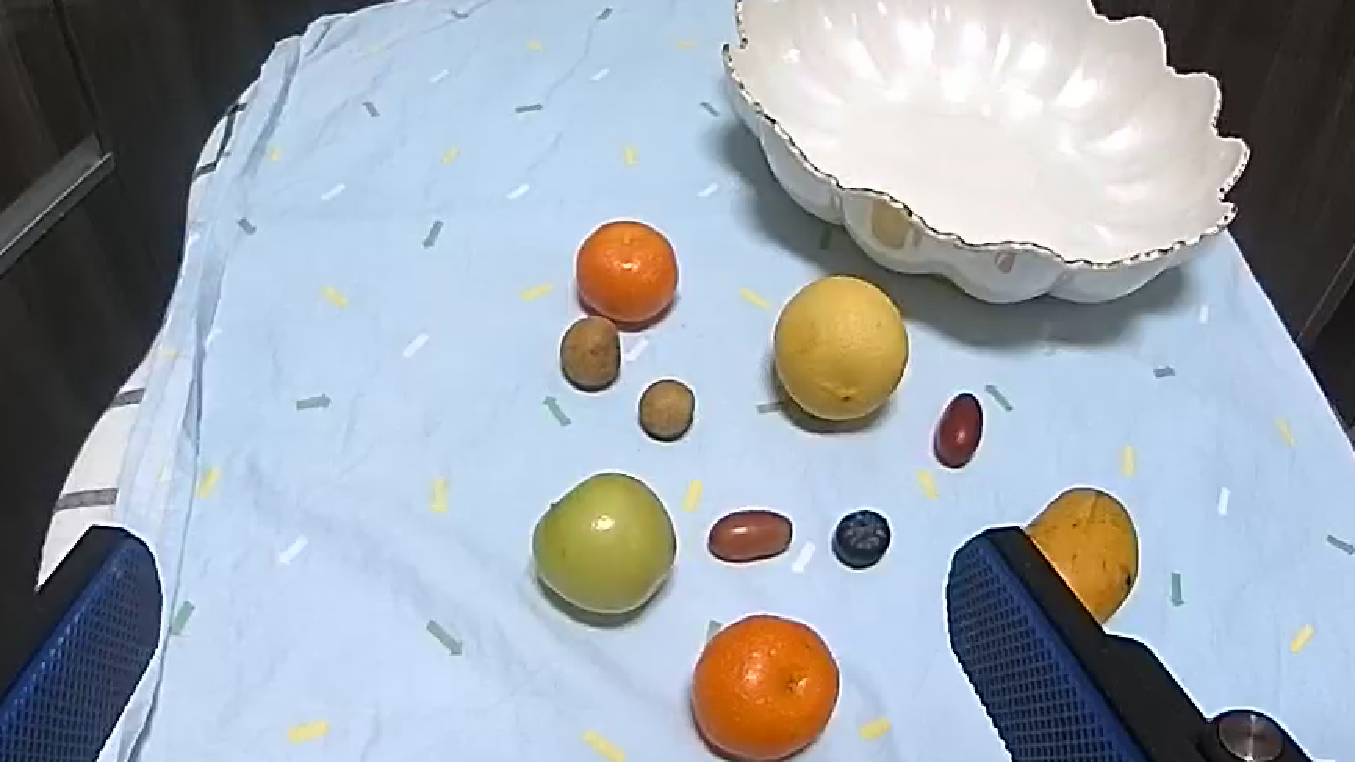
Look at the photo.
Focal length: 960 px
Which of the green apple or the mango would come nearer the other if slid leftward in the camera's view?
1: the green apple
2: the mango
2

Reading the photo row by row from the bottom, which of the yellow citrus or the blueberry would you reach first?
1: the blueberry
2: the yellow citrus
1

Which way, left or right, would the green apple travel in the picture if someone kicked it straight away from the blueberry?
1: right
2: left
2

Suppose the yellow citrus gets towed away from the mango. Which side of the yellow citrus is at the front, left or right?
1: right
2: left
2

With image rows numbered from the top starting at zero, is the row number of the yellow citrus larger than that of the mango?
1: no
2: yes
1

